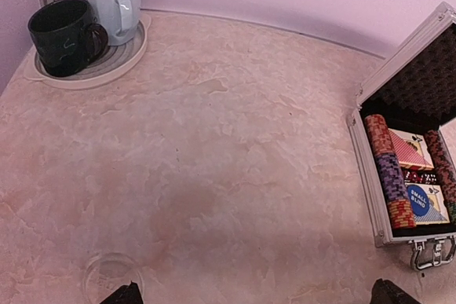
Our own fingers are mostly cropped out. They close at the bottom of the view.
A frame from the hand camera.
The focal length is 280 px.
> teleop check: sideways distance from claw to the round tray at [121, 58]? Use centimeters. Reply in plain English.
19 centimeters left, more or less.
> What's the fingertip-to-target distance if the target is the handle at [96, 36]? Use centimeters. Reply in plain English.
35 centimeters, roughly.
> Measured only along the gripper's pointing direction, how far away from the fingertips is the round tray at [121, 58]? Use centimeters. Reply in plain English.
About 33 centimeters.
> Could you estimate how far the blue round button is from the camera? Use centimeters. Reply in plain English.
Roughly 35 centimeters.
